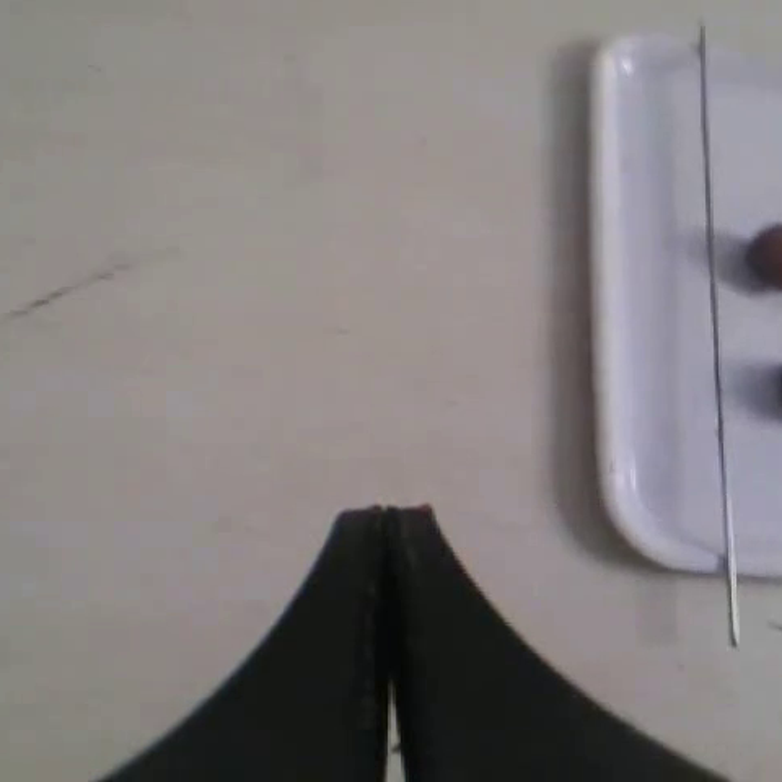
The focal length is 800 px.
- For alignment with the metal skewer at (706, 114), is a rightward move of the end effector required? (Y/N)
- Y.
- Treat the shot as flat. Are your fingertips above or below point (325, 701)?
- Above.
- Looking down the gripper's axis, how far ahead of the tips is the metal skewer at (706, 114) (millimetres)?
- 305 millimetres.
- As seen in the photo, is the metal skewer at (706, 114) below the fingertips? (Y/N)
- N.
